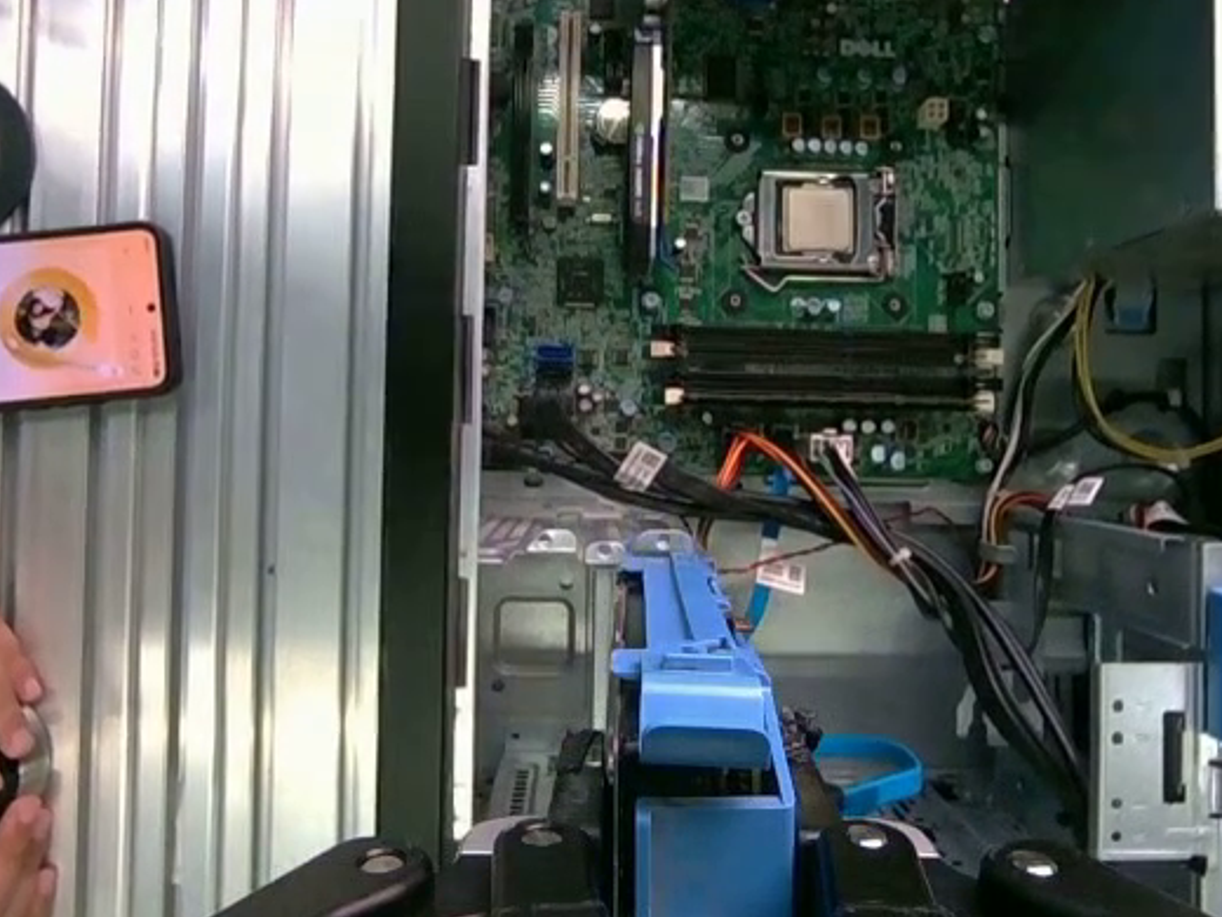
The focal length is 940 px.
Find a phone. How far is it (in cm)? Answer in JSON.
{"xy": [55, 318], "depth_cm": 41.8}
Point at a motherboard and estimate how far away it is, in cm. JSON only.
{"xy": [750, 231], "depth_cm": 42.9}
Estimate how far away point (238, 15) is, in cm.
43.9
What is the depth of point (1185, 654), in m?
0.292
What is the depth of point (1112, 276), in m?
0.421
